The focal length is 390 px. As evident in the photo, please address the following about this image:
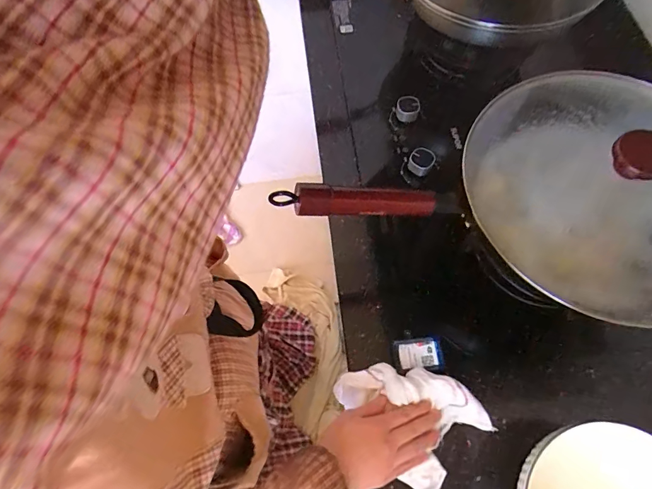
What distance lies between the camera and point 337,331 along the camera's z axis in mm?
1281

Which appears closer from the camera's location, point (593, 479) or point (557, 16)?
point (593, 479)

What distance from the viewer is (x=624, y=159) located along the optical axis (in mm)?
417

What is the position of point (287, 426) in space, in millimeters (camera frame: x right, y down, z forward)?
(-109, 521, 1125)

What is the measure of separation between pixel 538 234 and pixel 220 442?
0.442 metres

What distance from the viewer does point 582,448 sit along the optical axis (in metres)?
0.440

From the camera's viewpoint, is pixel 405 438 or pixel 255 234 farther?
pixel 255 234

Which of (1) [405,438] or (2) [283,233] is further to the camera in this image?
(2) [283,233]

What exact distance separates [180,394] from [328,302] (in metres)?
1.062

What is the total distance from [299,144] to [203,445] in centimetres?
67.0

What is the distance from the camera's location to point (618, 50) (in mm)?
695

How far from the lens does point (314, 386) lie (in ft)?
4.259

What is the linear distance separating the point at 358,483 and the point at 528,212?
0.396m

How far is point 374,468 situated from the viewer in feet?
1.491

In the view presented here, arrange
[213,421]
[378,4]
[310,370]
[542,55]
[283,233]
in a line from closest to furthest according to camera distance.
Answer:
[213,421] < [378,4] < [542,55] < [310,370] < [283,233]

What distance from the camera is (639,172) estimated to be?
410mm

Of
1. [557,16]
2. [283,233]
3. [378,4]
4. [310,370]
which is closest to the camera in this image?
[378,4]

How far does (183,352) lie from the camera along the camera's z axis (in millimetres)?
280

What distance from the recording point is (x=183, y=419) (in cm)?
26.4

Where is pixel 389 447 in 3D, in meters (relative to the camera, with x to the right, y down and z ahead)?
(0.074, 0.237, 0.459)

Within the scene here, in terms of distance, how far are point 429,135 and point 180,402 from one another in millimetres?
585

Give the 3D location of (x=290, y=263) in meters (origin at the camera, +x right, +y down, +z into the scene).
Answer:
(-0.127, 0.066, 1.406)

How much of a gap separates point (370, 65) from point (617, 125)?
0.418m
